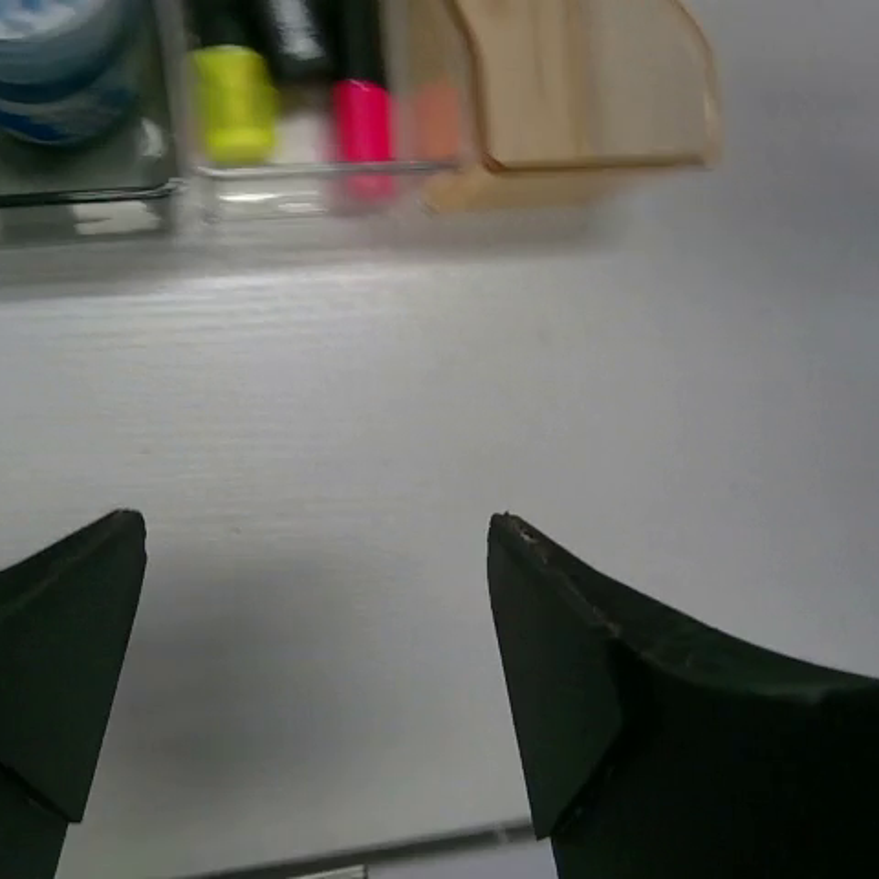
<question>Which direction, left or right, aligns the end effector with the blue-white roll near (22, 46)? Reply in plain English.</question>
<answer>The blue-white roll near (22, 46) lies to the gripper's left.</answer>
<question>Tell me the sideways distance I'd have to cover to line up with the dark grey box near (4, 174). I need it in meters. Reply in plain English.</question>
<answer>The TCP must translate sideways to align with the dark grey box near (4, 174), by 0.108 m left.</answer>
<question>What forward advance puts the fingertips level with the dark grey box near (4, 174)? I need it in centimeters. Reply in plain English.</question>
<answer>To be level with the dark grey box near (4, 174), the gripper must still advance 14.1 cm.</answer>
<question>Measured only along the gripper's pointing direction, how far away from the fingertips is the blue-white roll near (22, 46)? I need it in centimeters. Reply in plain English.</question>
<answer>Depth-wise, along the approach, the blue-white roll near (22, 46) lies in front of the fingers by 10.5 cm.</answer>
